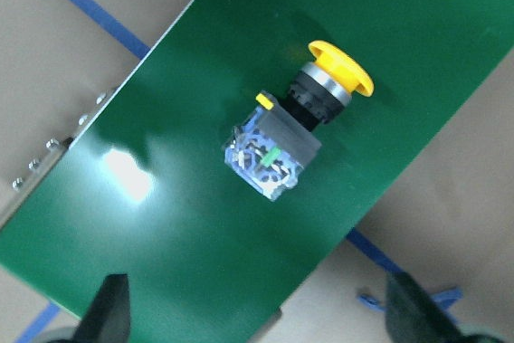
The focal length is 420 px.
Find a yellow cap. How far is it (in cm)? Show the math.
Pixel: (331, 60)
Endpoints: (311, 42), (371, 93)
Span in pixels = √((371 - 311)² + (93 - 42)²) = 79 px
Actual span ≈ 4.0 cm
Distance = focal length × actual span / span in pixels = 420 × 4.0 / 79 = 21.3 cm
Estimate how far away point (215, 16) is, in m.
0.215
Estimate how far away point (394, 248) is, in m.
0.327
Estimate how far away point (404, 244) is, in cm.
32.7
